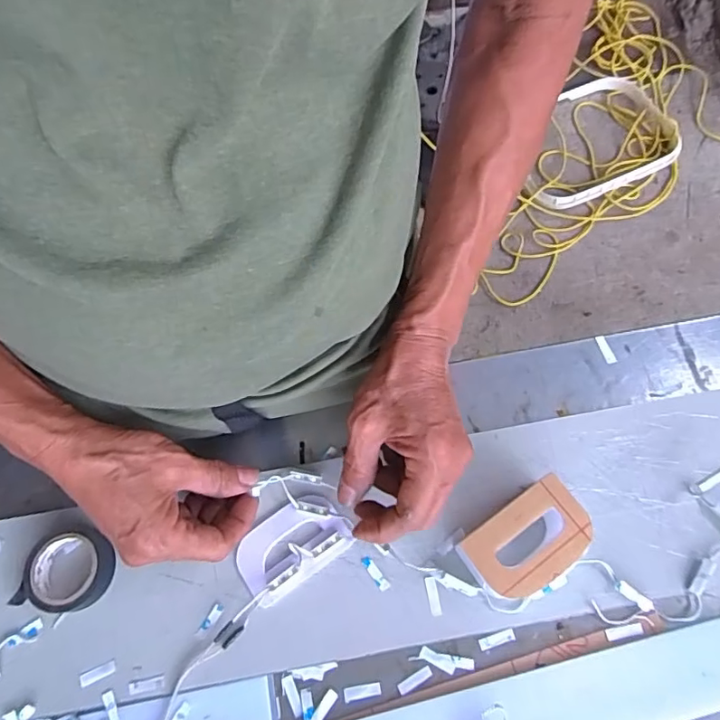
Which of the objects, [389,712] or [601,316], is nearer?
[389,712]

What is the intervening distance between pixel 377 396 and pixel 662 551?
9.38 inches

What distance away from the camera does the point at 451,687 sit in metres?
0.364

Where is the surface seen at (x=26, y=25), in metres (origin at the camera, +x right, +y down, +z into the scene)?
(-0.105, -0.105, 0.169)

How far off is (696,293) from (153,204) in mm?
1398

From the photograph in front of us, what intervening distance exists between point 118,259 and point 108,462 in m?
0.145

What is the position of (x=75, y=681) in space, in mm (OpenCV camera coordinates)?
(-198, 224, 375)

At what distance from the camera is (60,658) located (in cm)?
38.0

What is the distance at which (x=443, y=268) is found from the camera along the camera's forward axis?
35.1 cm

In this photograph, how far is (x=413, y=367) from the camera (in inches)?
13.81

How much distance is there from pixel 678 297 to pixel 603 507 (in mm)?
1103

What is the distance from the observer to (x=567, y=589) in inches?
14.85

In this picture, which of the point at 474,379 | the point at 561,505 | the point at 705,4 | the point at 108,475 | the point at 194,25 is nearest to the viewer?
the point at 194,25

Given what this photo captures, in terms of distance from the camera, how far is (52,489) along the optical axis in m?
0.437

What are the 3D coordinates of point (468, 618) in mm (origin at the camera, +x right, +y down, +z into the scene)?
(76, 181, 376)

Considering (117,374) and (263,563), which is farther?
(263,563)

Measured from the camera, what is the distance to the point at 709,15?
4.996ft

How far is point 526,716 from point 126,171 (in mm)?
394

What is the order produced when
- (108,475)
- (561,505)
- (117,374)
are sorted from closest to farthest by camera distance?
(117,374) → (108,475) → (561,505)

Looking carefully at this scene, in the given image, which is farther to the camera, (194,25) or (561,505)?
(561,505)

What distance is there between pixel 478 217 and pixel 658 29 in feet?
5.405

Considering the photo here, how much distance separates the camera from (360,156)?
0.254 m

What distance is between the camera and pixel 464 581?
0.380 metres
